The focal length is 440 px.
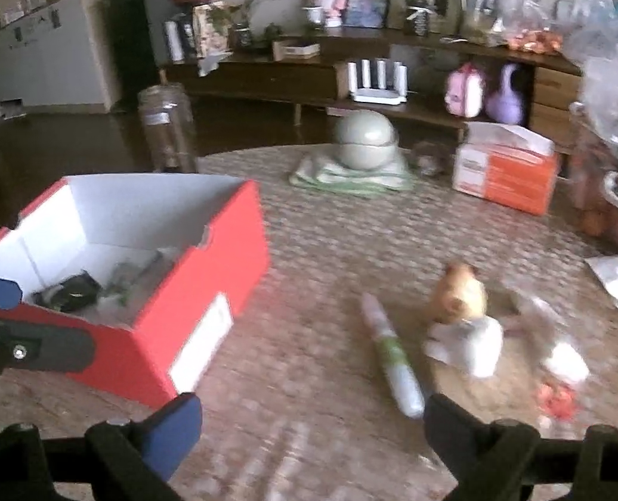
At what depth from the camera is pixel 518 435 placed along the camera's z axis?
0.265 ft

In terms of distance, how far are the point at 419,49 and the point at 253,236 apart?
1829 millimetres

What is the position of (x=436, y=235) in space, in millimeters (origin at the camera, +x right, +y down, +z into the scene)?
(151, -20, 516)

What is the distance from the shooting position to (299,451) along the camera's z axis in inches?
12.10

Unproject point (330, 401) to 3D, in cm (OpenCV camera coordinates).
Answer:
(1.7, 12.0, 34.2)

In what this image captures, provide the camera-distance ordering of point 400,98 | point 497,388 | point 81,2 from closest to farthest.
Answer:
point 497,388 → point 400,98 → point 81,2

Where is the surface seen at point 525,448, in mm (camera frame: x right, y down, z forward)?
(43, 38, 74)

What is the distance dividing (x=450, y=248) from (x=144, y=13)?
247.6cm

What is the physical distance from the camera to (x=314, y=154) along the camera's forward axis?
2.295 ft

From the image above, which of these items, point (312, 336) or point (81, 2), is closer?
point (312, 336)

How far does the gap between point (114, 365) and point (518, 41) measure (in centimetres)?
174.1

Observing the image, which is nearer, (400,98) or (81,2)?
(400,98)

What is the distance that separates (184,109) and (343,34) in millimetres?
1580

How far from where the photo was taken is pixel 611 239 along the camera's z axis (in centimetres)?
46.9

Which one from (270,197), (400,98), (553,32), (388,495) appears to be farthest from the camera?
(400,98)

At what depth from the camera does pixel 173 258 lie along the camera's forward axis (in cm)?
40.6

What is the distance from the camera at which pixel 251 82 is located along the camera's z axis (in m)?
2.148

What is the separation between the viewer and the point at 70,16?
8.319 ft

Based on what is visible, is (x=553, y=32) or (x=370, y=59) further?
(x=370, y=59)

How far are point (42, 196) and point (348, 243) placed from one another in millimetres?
381

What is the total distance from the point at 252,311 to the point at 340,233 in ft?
0.514

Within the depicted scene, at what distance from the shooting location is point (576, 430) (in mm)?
289

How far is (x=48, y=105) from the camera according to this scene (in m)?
3.291
